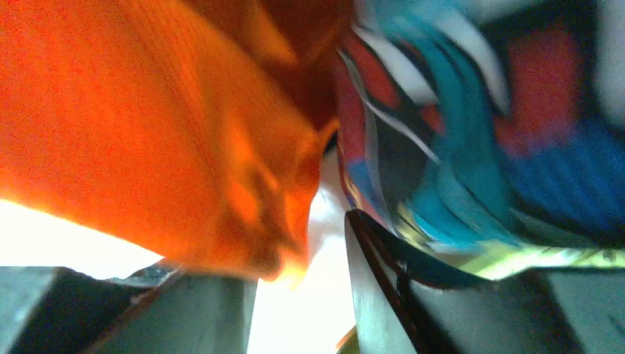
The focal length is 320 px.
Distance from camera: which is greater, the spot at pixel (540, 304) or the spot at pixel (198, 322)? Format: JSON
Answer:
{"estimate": "spot at pixel (198, 322)"}
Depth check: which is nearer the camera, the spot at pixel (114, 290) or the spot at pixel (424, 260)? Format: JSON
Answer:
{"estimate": "spot at pixel (114, 290)"}
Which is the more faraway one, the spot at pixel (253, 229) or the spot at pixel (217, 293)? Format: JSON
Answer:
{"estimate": "spot at pixel (253, 229)"}
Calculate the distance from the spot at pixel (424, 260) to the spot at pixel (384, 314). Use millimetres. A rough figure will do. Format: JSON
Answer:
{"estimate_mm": 18}
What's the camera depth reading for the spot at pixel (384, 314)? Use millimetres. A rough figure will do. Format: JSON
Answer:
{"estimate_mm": 82}
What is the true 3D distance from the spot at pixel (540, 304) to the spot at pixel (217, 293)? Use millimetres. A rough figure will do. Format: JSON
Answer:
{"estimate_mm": 66}
